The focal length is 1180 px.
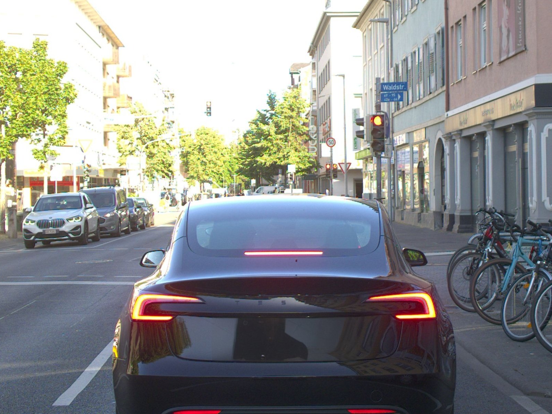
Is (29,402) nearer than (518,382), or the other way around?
(29,402)

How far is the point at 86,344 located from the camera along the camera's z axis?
11.6 meters

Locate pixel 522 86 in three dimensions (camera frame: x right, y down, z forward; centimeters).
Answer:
(617, -300, 2953)

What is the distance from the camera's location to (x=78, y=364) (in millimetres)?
10189

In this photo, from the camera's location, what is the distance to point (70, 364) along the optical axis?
1021cm

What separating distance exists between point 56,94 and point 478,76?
73.9 ft

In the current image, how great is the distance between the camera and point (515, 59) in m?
30.5

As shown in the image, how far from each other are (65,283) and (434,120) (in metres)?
28.1

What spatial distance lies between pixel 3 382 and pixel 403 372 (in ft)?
14.8

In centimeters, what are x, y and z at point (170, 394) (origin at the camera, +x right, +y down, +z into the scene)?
(-52, 92, 586)

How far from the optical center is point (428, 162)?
178 feet

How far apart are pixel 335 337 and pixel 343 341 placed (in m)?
0.06

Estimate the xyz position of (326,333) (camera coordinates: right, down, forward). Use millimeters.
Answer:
(247, 608, 5738)

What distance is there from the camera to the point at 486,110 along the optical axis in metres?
34.3

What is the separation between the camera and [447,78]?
138 ft

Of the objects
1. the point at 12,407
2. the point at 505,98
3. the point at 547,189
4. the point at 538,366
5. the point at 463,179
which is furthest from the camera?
the point at 463,179

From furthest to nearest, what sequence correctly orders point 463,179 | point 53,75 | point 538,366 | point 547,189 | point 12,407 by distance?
point 53,75, point 463,179, point 547,189, point 538,366, point 12,407

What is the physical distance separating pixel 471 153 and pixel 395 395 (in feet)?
105

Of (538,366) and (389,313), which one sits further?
(538,366)

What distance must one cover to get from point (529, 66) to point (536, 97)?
1428mm

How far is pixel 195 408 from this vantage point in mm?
5666

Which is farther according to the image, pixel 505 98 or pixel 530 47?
pixel 505 98

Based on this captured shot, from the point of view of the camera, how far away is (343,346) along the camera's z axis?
18.9 ft
